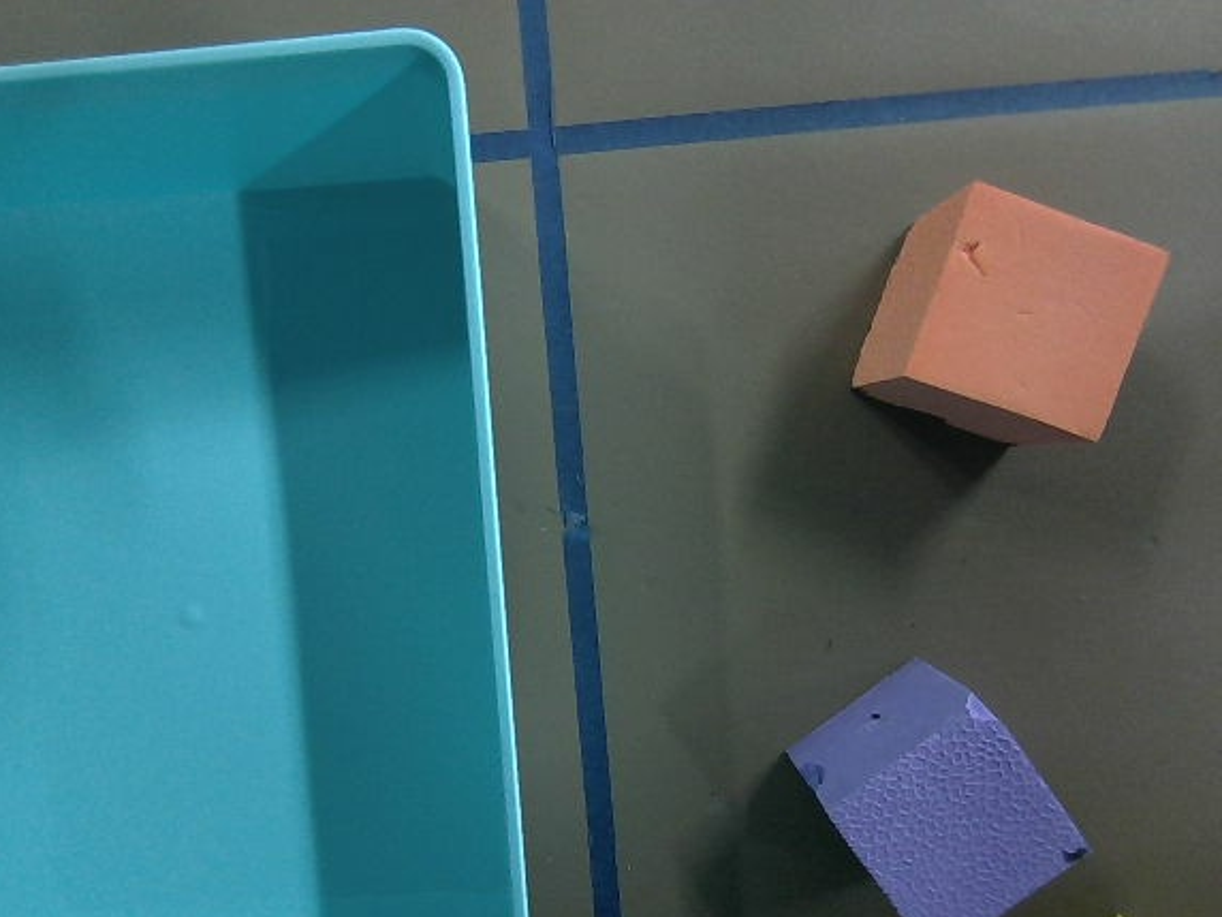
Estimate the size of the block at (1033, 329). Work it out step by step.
True span ~ 7.9 cm
Edges: (891, 276), (1127, 364)
Apparent span = sqrt((1127 - 891)**2 + (364 - 276)**2) = 252 px
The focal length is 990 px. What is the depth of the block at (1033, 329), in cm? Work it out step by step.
Depth = focal length * true span / apparent span = 990 * 7.9 / 252 = 31.0 cm
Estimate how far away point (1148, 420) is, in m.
0.355
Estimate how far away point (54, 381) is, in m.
0.358
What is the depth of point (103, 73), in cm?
25.4
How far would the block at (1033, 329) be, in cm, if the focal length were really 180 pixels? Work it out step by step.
Depth = focal length * true span / apparent span = 180 * 7.9 / 252 = 5.6 cm
